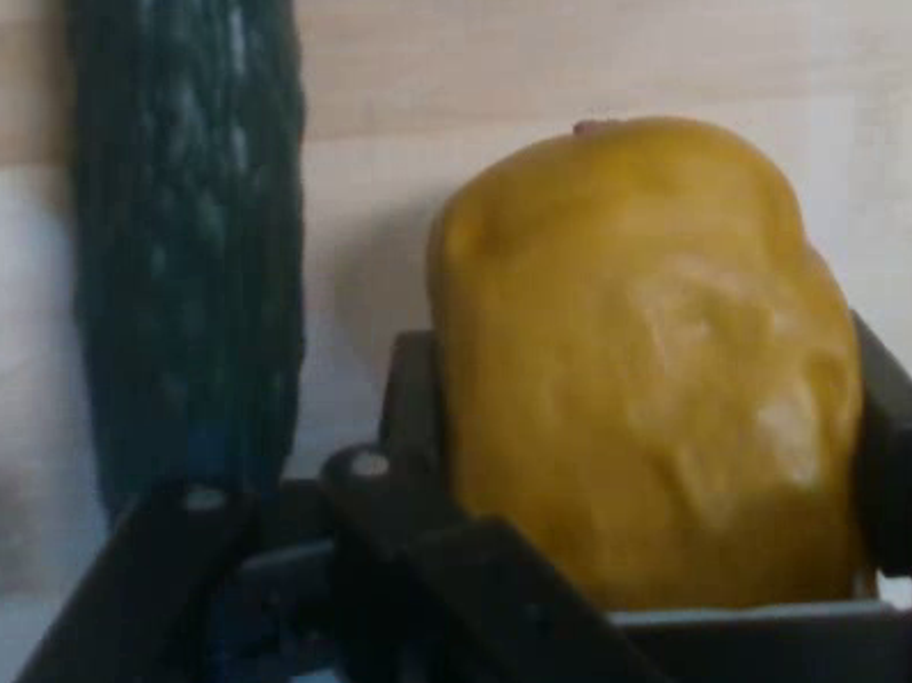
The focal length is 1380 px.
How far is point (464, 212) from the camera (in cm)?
17.0
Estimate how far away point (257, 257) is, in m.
0.204
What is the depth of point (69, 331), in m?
0.230
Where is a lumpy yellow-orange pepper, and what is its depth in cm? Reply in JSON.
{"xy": [649, 351], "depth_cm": 14.8}
